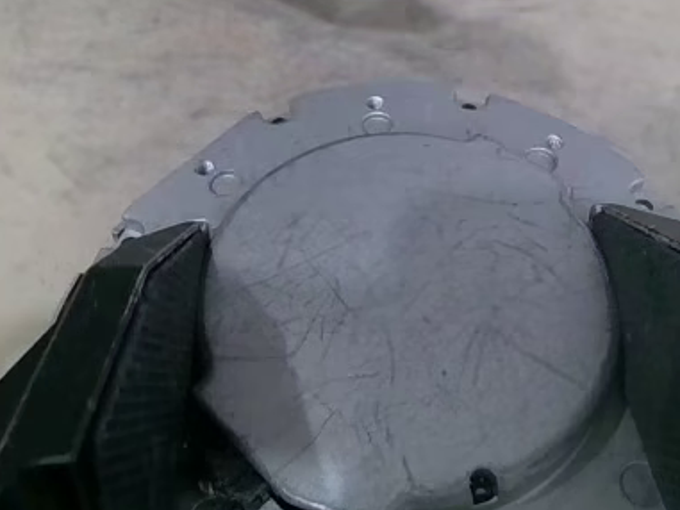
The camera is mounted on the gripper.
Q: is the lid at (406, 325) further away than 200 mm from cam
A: no
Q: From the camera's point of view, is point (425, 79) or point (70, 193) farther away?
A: Looks like point (425, 79).
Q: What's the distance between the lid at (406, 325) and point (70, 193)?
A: The distance is about 78 mm.
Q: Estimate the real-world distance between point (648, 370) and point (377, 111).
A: Estimated: 60 mm.
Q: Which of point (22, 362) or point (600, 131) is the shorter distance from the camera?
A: Point (22, 362), I think.
